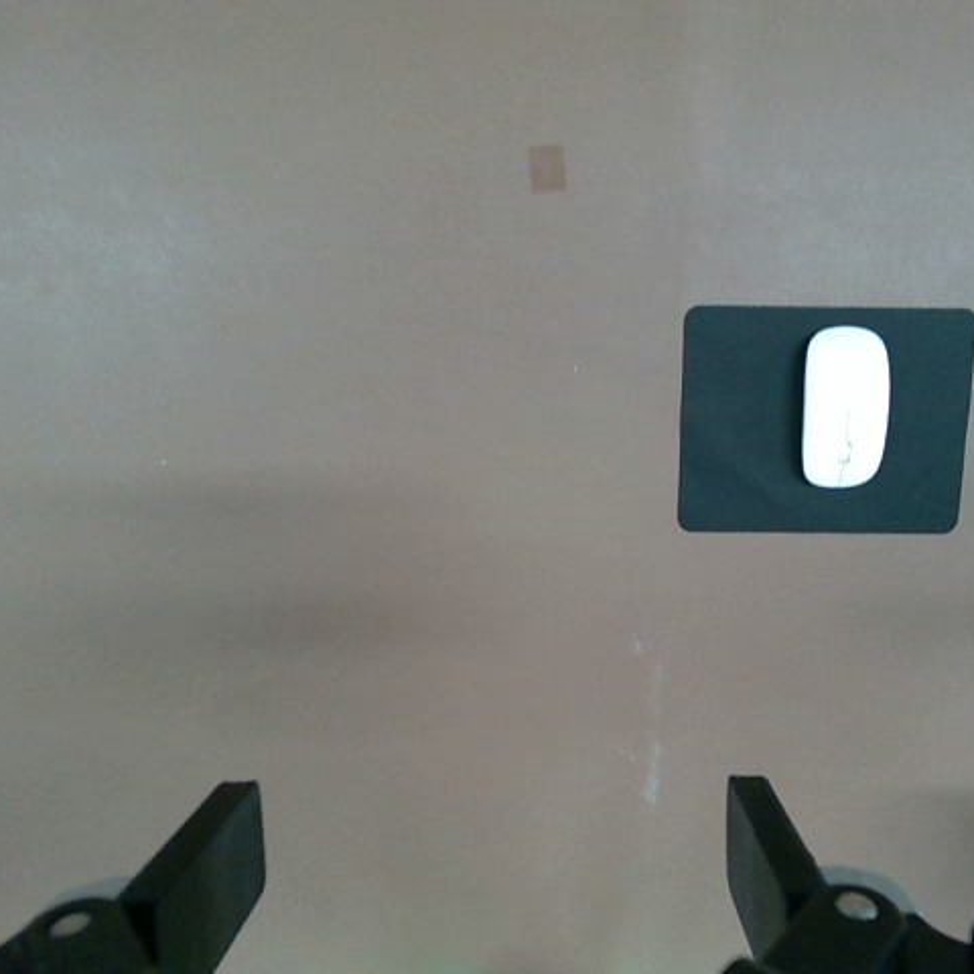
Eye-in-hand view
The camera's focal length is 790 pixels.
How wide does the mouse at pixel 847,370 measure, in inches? About 2.3 inches
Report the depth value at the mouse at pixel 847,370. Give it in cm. About 54.7 centimeters
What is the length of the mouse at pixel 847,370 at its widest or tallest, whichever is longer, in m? About 0.114 meters
